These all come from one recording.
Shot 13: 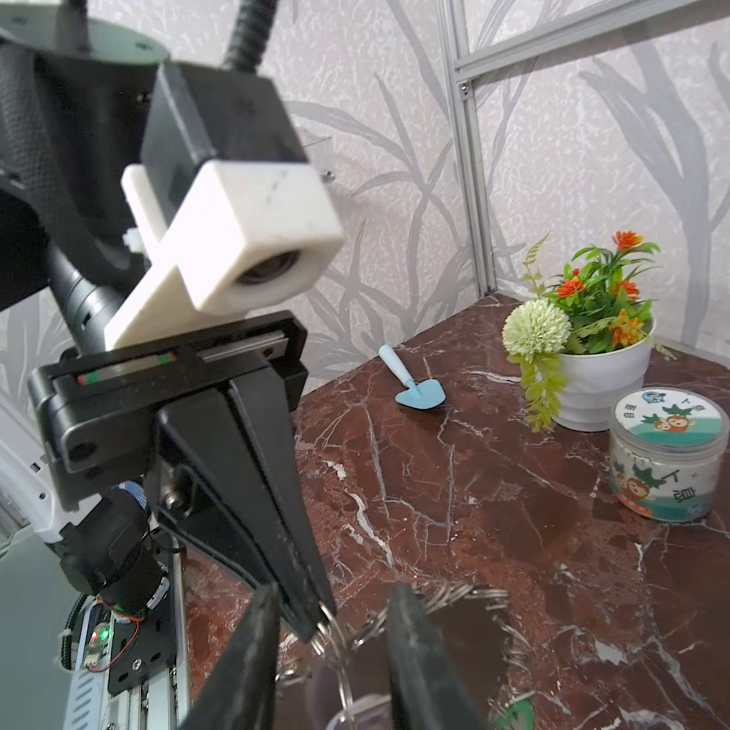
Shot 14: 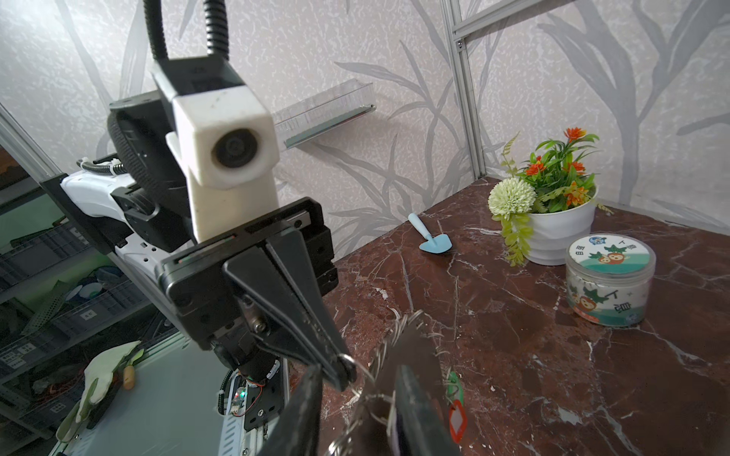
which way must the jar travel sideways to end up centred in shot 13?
left
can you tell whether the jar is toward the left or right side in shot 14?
right
